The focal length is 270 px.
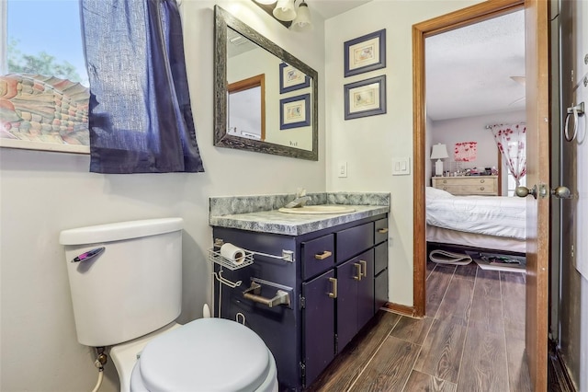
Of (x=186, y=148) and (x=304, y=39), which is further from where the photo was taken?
(x=304, y=39)

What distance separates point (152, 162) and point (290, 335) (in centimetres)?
88

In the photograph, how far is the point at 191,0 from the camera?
1.28 meters

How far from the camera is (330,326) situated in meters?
1.28

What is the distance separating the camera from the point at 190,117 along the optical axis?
124 centimetres

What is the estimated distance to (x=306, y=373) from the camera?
3.71 feet

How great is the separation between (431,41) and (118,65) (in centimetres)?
288

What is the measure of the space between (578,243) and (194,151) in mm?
1618

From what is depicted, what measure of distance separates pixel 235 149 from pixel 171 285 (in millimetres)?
767

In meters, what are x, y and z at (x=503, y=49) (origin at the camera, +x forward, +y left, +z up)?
(2.88, -2.20, 1.54)

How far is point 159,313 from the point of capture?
1.01m

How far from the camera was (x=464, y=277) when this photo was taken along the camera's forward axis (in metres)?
2.71

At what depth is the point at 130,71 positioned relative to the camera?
103 centimetres

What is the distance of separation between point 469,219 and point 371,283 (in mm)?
2006

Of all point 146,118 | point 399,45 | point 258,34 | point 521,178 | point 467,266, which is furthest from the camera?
point 521,178

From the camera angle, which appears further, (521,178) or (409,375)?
(521,178)

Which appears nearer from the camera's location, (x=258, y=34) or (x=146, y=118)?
(x=146, y=118)

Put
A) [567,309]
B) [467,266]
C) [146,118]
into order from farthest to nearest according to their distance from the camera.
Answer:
[467,266], [567,309], [146,118]

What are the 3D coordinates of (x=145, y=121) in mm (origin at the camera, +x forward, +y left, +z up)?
(1075, 580, 289)

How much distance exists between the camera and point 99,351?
942 mm

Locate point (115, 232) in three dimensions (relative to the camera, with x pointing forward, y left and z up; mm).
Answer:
(892, 580, -118)

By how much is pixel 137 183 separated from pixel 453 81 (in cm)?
416

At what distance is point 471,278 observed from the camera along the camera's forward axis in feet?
8.80
